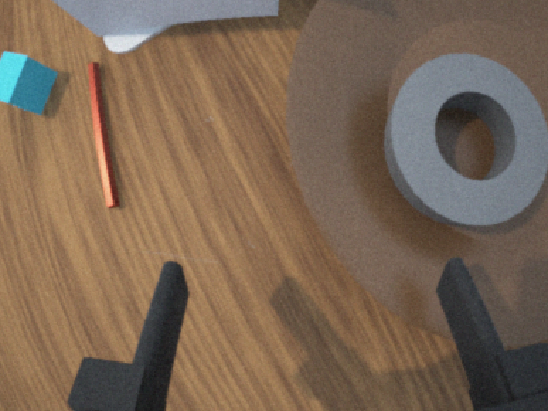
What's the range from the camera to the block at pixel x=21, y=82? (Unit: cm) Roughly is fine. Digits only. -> 15
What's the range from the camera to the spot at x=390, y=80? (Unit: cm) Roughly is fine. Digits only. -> 13
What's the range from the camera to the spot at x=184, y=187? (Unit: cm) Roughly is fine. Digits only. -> 15
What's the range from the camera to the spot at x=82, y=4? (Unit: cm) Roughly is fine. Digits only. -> 13
